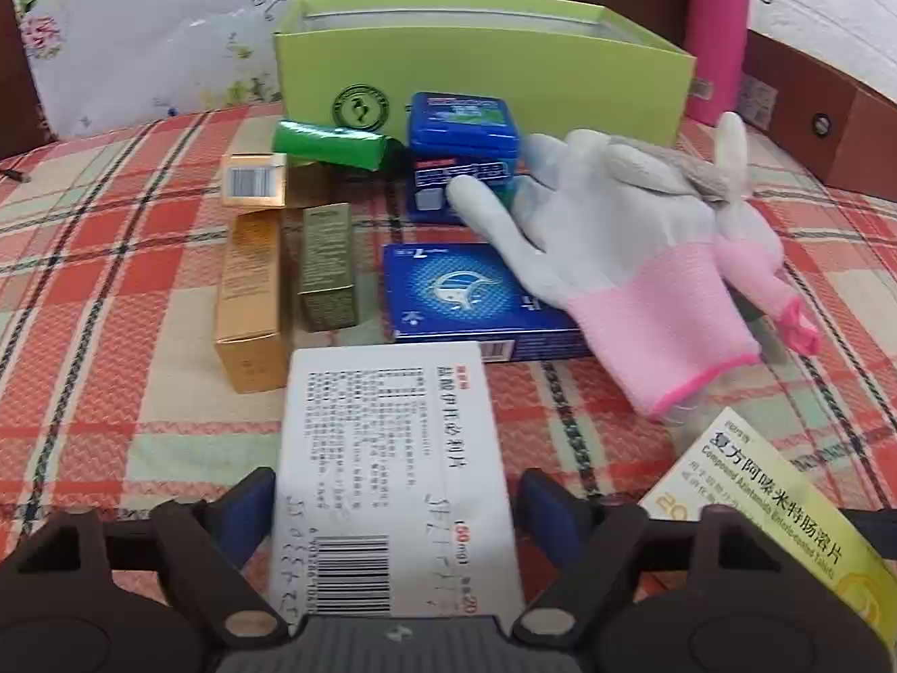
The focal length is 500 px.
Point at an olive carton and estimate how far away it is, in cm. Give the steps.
Location: (327, 266)
Edge pixels: (299, 268), (353, 266)
Apparent size = √((353 - 299)² + (268 - 266)²) = 54 px
Physical size ≈ 2.3 cm
Distance = focal length × physical size / apparent size = 500 × 2.3 / 54 = 21.3 cm
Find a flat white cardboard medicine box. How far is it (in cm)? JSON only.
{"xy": [392, 471], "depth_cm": 13.5}
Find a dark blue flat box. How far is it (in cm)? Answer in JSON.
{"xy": [459, 303], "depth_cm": 19.2}
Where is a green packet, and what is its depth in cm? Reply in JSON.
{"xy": [330, 145], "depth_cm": 23.9}
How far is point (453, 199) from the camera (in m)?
0.212
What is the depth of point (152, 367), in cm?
19.4
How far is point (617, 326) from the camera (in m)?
0.179
